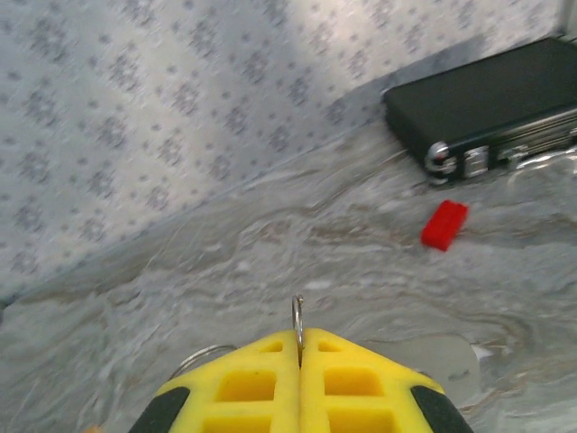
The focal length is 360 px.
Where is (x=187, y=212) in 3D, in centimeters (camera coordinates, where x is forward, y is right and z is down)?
(62.2, -18.4, -0.8)

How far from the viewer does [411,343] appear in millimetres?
351

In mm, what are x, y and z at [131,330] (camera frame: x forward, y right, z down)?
(455, -210, 147)

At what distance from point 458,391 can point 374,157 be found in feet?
1.198

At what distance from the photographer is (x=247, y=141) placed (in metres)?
0.604

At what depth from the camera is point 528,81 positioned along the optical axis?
1.617 feet

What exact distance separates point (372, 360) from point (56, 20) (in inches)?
20.86

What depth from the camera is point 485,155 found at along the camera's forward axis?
0.448 meters

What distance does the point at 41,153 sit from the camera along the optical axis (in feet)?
1.606

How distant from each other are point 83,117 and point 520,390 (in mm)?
593

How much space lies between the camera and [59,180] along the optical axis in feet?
1.699

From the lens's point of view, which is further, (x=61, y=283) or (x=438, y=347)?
(x=61, y=283)

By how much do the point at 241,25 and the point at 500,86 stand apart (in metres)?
0.383

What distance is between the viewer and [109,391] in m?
0.400

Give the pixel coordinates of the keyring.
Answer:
(298, 311)

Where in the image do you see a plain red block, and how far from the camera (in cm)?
(444,225), 41.6 cm

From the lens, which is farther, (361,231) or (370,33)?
(370,33)

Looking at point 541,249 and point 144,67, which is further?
point 144,67

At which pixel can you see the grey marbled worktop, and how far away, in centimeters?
(225, 262), 49.8 centimeters

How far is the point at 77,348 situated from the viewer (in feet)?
1.503

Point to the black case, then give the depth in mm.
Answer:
(487, 99), 489 mm
